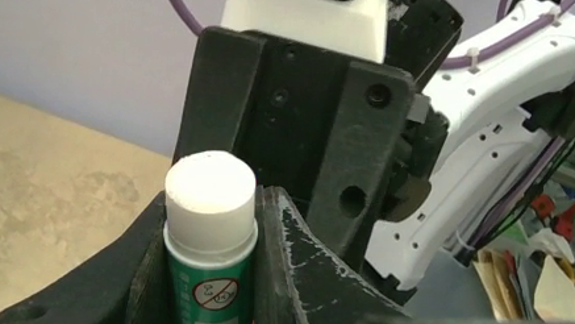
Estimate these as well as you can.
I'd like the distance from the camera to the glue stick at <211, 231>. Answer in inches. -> 4.1
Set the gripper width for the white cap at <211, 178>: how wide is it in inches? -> 0.6
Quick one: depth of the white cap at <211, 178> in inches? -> 4.3
